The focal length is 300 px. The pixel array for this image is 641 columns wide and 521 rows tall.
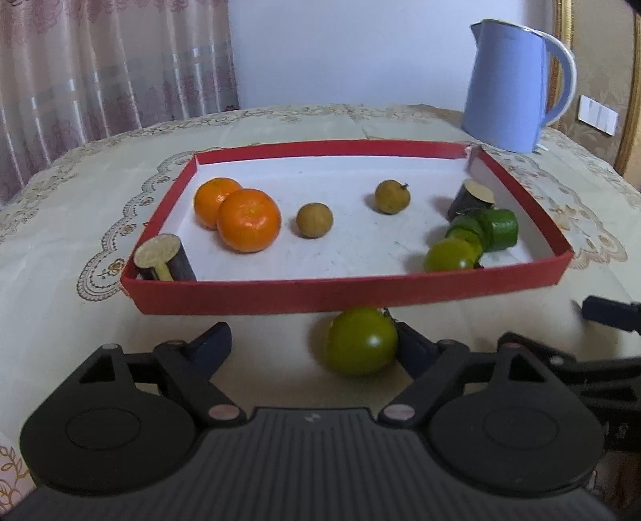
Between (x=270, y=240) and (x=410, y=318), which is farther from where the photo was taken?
(x=270, y=240)

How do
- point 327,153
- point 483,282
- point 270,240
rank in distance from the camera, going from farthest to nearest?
point 327,153
point 270,240
point 483,282

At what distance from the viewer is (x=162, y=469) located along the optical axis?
0.127 feet

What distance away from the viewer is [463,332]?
0.158m

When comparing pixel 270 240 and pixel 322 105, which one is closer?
pixel 270 240

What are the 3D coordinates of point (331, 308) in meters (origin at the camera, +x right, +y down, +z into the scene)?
(0.011, 0.030, 0.167)

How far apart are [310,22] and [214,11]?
0.423 meters

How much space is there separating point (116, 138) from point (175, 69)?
591mm

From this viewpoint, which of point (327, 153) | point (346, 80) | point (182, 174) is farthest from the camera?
point (346, 80)

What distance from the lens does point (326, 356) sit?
0.456 feet

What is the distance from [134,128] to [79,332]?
87.3cm

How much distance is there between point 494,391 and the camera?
0.060 m

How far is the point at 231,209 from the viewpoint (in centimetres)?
19.2

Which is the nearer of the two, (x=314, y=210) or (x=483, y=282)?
(x=483, y=282)

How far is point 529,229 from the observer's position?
0.213 meters

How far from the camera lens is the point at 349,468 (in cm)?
4.4

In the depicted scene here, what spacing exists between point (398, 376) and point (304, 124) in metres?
0.413

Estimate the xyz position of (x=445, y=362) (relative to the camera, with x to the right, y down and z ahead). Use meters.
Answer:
(0.041, 0.033, 0.081)

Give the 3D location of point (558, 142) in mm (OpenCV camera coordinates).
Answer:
(589, -270, 497)

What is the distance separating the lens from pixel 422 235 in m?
0.227

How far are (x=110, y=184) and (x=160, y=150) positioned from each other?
107 mm

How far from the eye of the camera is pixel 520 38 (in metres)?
0.286

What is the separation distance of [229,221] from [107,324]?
0.113 metres
